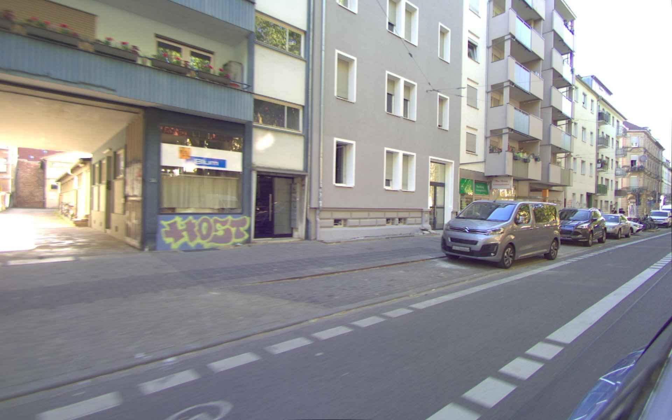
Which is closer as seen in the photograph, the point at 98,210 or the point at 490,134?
the point at 98,210

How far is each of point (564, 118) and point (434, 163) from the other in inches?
797

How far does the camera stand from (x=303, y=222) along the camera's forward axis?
12.8m

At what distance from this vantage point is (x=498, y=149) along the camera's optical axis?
2142 centimetres

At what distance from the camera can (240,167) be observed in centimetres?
1122

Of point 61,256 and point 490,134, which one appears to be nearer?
point 61,256

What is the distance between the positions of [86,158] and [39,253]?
11.7 meters

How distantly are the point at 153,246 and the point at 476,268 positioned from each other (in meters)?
8.67

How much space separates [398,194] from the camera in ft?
52.9

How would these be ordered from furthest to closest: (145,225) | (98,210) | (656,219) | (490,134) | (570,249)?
(656,219)
(490,134)
(98,210)
(570,249)
(145,225)

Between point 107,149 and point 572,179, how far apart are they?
108ft

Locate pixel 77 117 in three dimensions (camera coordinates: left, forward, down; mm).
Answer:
(7856, 10767, -2635)

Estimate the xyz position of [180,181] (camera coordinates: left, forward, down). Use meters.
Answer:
(4.51, 10.39, -0.71)

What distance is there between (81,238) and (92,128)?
3767mm

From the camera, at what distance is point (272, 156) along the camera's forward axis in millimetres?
11975

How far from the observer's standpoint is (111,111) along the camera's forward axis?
32.8ft

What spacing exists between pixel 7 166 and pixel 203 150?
194 feet

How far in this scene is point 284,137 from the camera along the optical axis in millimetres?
12265

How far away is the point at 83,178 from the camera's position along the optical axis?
20784mm

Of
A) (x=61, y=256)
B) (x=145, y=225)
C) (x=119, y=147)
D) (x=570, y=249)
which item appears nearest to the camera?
(x=61, y=256)

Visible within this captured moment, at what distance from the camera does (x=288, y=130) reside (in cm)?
1237

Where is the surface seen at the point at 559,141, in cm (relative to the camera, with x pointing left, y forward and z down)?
(-1756, 2674, -480)
